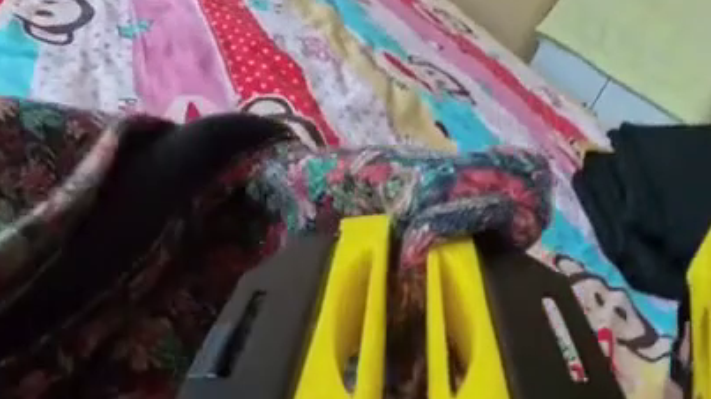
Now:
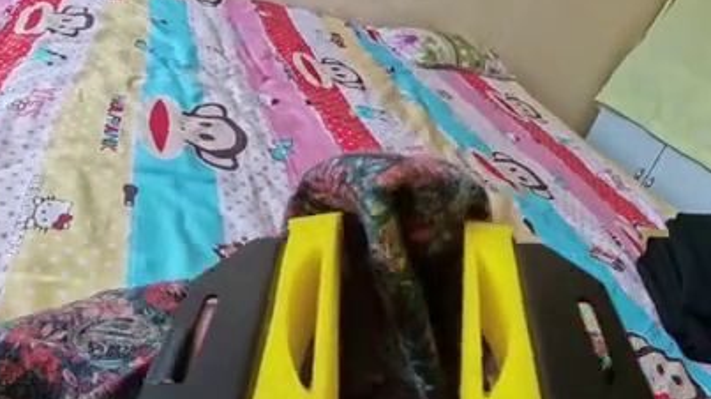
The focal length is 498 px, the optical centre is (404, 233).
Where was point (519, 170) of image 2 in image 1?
[438, 74]
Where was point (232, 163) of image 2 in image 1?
[65, 38]
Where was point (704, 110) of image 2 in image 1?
[652, 42]
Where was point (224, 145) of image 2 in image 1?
[63, 21]
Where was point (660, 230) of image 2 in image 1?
[601, 145]
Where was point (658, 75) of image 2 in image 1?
[605, 5]
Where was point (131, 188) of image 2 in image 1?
out of view
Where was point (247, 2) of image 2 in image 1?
out of view
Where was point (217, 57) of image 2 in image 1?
out of view
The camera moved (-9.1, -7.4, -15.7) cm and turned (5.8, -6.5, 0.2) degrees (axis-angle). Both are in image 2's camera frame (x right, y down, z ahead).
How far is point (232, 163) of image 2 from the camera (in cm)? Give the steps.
Match in image 1: (65, 38)
Lens distortion: too large to triangulate
Estimated depth ≈ 71.4 cm
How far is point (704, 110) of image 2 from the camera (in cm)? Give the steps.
Match in image 1: (652, 42)
Lens distortion: too large to triangulate
Estimated depth ≈ 205.7 cm
